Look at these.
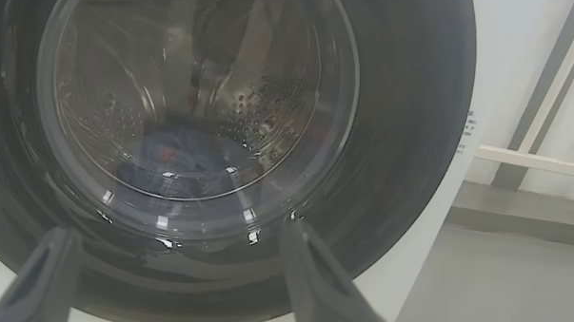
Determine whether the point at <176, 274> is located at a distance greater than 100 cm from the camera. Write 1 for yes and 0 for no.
0
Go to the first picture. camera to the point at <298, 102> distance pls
46.1 cm
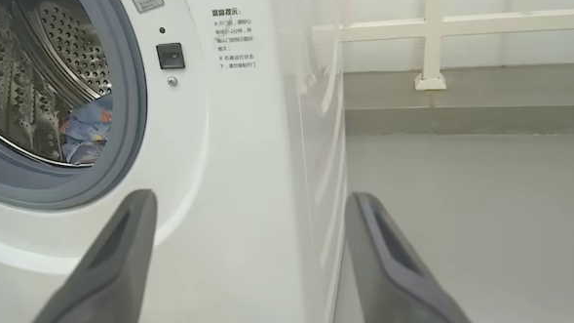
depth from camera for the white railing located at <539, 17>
118.4 cm
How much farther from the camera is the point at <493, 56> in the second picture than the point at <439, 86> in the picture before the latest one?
92.6 cm
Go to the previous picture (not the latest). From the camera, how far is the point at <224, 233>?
48.4 cm
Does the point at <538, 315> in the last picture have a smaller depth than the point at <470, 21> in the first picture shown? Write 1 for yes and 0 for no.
0
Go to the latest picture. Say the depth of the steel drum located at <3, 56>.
74.7 cm
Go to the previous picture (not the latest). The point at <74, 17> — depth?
37.3 cm
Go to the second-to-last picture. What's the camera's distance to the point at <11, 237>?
38.3 cm
